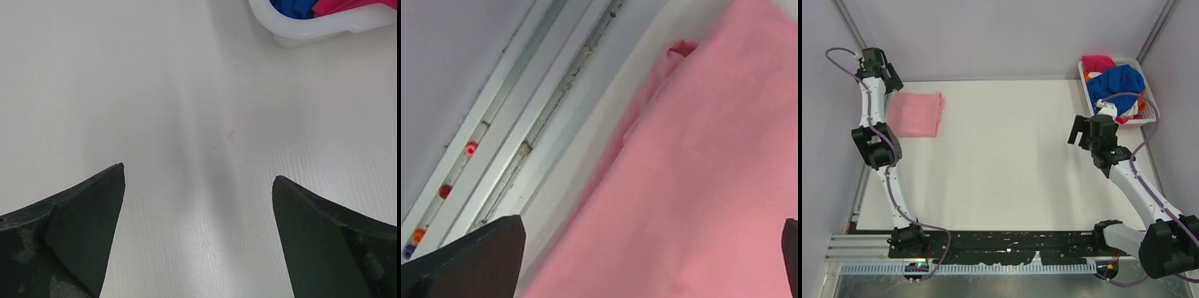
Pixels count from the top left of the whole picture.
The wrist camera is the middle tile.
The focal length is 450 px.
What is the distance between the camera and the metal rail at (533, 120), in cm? Roughly 28.5 centimeters.
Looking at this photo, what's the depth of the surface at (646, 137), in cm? 26.1 centimeters.
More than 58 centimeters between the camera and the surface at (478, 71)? no
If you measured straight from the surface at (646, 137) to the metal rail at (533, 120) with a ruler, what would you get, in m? roughly 0.073 meters
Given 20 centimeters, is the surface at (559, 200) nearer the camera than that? no
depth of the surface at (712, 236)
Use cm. About 27.0 centimeters.
